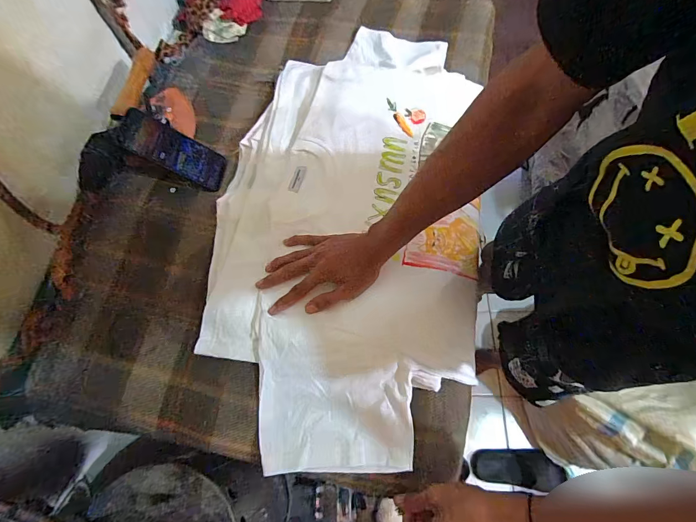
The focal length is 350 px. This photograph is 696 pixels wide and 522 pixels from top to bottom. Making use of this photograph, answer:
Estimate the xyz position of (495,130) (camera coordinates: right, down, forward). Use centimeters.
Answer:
(15.0, -13.3, 35.0)

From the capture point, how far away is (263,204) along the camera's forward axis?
0.597m

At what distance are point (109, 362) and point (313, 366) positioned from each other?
314 millimetres

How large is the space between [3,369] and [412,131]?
733 millimetres

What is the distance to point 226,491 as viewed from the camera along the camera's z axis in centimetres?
67.7

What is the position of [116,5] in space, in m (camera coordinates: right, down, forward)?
(-0.424, -0.469, 0.657)

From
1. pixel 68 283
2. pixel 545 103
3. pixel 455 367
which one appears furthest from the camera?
pixel 68 283

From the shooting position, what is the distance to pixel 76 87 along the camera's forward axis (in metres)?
0.626

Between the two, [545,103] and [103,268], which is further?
[103,268]

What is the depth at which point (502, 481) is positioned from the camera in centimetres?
108.9

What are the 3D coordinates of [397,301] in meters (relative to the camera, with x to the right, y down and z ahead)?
(0.074, 0.061, 0.516)

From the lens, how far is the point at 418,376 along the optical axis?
1.552 ft

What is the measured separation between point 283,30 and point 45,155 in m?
0.563

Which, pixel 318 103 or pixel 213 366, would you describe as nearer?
pixel 213 366

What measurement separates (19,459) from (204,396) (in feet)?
1.357

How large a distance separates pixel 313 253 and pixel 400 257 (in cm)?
13.2

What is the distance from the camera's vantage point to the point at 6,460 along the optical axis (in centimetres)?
61.3

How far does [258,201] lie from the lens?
1.970 ft

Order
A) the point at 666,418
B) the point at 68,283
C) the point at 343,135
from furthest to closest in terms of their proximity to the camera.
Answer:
the point at 666,418 > the point at 343,135 > the point at 68,283

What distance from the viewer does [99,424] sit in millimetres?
518

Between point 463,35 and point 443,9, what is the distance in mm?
85

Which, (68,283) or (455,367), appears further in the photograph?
(68,283)

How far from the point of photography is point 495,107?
1.136 ft
